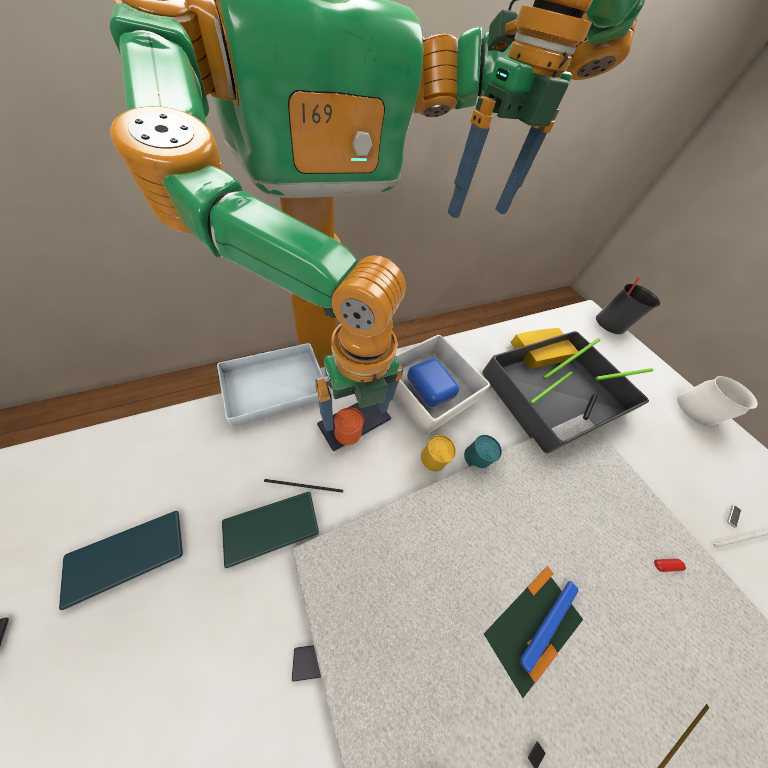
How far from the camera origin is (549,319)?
803 mm

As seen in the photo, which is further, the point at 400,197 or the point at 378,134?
the point at 400,197

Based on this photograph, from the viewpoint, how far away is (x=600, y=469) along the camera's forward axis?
53.7 cm

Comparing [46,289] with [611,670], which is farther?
[46,289]

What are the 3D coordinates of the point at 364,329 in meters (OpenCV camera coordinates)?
(-0.017, -0.047, 0.238)

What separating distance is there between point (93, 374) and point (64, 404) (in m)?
0.184

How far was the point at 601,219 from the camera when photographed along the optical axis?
183.1cm

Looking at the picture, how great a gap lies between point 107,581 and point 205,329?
114.7cm

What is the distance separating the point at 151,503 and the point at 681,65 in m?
2.407

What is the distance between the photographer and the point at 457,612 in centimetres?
38.0

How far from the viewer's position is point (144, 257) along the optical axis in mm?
951

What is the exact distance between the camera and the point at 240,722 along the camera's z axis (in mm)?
307

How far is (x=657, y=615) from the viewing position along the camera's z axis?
0.412 metres

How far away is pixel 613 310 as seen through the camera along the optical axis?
0.780m

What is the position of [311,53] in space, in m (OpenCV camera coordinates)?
(-0.085, -0.386, 0.322)

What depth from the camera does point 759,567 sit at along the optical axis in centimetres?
48.5

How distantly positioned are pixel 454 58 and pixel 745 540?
3.143 ft

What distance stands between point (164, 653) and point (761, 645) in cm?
82.8

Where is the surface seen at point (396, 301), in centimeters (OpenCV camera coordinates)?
(1.1, -7.0, 23.4)

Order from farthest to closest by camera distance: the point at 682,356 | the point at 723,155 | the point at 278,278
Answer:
the point at 682,356 > the point at 723,155 > the point at 278,278

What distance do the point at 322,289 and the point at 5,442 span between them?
1732mm

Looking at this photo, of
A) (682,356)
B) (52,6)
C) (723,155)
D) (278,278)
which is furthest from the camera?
(682,356)

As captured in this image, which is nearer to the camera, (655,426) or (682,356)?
(655,426)
